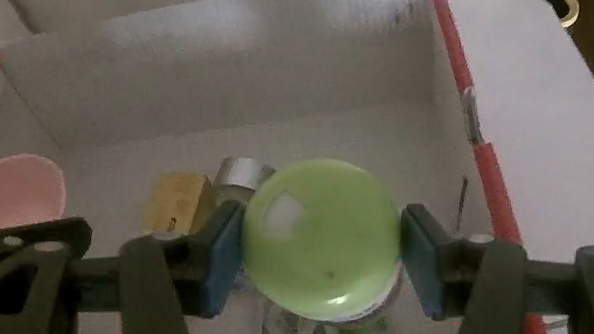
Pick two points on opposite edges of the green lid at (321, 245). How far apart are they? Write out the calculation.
True size ≈ 4.1 cm
Endpoints: (321, 159), (321, 320)
Size in the image = 320 − 159 = 161 px
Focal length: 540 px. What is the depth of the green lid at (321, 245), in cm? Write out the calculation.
Distance from the camera = focal length × true size ÷ size in the image = 540 × 4.1 ÷ 161 = 13.8 cm
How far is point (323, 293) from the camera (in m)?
0.12
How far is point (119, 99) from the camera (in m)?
0.34
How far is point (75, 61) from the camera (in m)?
0.32
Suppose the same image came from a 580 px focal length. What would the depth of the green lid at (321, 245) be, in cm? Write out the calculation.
Distance from the camera = focal length × true size ÷ size in the image = 580 × 4.1 ÷ 161 = 14.8 cm
